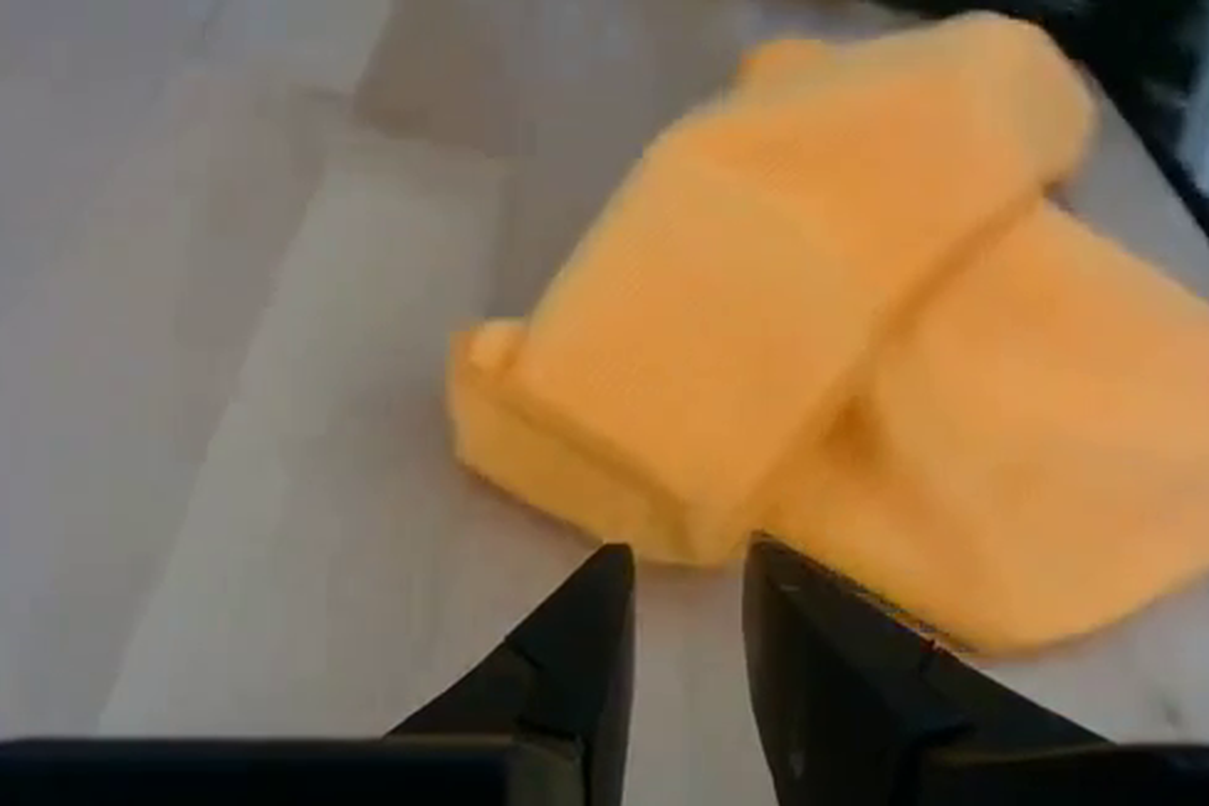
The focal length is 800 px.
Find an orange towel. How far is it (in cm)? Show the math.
Pixel: (831, 357)
Opposite edges: (677, 124), (1016, 647)
Apparent span = √((1016 - 677)² + (647 - 124)²) = 623 px
Actual span ≈ 15.3 cm
Depth = focal length · actual span / apparent span = 800 · 15.3 / 623 = 19.6 cm
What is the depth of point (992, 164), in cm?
21.7
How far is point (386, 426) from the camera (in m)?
0.169
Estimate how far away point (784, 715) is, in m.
0.084
